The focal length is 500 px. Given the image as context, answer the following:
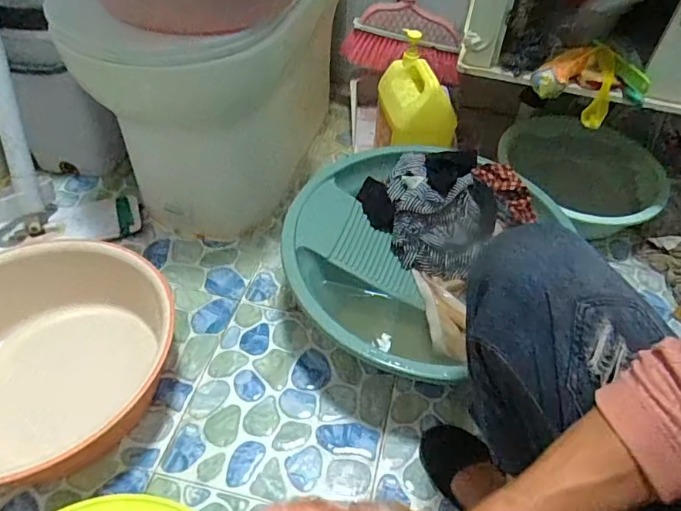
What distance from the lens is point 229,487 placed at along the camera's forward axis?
0.725 m

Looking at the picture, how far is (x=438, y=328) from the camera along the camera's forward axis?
0.787 m

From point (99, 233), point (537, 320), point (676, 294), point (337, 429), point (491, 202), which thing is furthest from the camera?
point (99, 233)

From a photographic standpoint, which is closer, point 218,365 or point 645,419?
point 645,419

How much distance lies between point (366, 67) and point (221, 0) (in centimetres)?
64.7

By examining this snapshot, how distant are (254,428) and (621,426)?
551 millimetres

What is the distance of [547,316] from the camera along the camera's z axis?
418mm

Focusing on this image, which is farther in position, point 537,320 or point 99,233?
point 99,233

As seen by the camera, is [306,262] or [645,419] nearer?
[645,419]

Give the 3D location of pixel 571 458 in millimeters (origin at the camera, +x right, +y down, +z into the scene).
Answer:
(168, 147, 359)

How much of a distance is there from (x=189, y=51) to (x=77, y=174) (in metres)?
0.461

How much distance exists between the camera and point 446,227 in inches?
34.26

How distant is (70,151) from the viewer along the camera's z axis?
1.120 meters

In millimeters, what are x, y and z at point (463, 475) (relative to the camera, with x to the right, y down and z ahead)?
(171, 304, 698)

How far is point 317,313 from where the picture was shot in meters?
0.711

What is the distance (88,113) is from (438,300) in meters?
0.815

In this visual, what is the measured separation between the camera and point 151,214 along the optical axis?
3.715 feet

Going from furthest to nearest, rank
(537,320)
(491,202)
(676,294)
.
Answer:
(676,294) → (491,202) → (537,320)

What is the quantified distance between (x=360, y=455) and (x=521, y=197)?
0.534 metres

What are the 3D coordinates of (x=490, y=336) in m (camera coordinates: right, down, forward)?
(0.135, 0.073, 0.442)

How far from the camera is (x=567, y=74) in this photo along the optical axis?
0.810 m

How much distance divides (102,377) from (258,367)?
0.772 feet

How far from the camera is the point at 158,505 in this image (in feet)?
1.994
